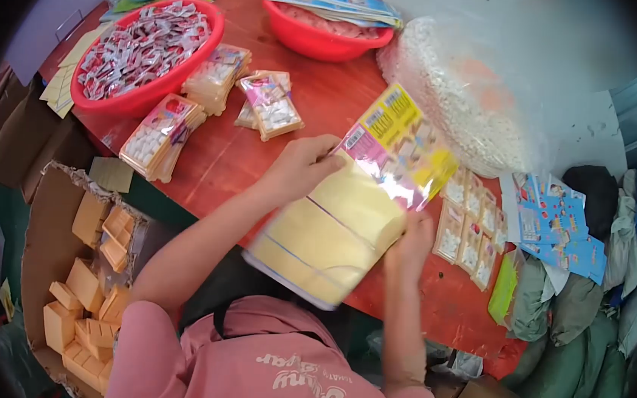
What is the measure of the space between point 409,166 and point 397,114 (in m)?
0.08

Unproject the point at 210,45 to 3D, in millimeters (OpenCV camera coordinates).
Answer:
(-170, -248, 279)

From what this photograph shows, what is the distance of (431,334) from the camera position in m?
0.40

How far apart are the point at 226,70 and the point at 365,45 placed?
31.9 cm

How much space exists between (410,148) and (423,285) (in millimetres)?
286

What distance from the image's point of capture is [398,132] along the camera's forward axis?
1.008 feet

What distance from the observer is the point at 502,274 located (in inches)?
19.44

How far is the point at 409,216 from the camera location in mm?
343

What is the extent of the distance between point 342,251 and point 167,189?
298 mm

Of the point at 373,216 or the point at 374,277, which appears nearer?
the point at 373,216

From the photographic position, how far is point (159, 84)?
25.5 cm

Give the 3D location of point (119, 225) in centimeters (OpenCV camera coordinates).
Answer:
(-44.5, 5.0, 37.2)

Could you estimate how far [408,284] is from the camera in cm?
30.0

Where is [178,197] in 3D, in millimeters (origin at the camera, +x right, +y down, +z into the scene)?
(-224, -5, 323)

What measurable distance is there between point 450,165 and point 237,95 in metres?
0.40

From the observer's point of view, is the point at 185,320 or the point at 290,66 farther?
the point at 290,66

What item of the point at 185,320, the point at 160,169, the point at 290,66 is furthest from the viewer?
the point at 290,66

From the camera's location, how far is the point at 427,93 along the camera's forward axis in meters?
0.43

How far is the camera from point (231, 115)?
15.13 inches

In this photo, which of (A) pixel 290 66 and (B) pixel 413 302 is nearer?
(B) pixel 413 302

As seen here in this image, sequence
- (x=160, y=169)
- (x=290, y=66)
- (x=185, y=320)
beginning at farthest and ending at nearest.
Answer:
1. (x=290, y=66)
2. (x=185, y=320)
3. (x=160, y=169)

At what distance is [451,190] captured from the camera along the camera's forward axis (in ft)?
1.63

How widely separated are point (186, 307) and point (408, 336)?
39.0 centimetres
